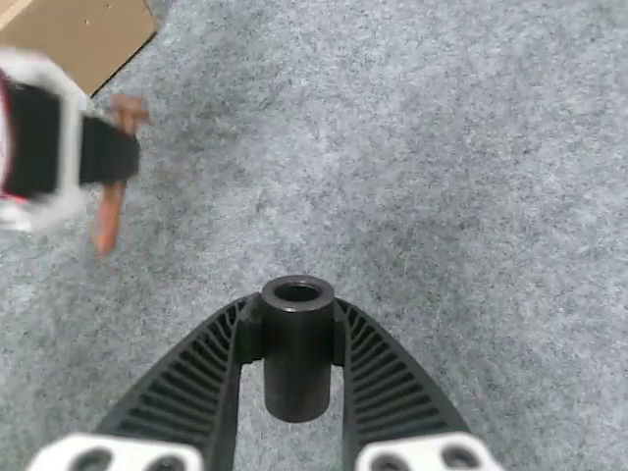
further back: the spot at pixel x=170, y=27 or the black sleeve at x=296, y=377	spot at pixel x=170, y=27
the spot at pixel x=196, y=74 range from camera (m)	0.289
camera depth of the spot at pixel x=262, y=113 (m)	0.271
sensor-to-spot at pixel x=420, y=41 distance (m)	0.275
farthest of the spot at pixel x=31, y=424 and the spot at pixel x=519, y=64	spot at pixel x=519, y=64
